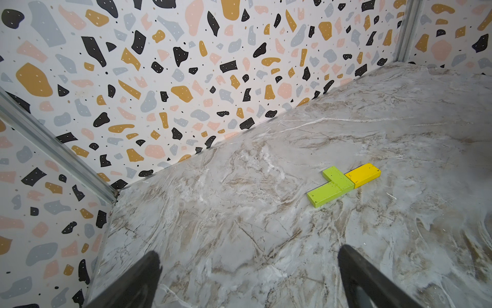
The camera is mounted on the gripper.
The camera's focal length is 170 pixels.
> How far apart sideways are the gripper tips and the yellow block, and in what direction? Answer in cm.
Estimate: 24.7 centimetres right.
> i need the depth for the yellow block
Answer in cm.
35.3 centimetres, roughly.
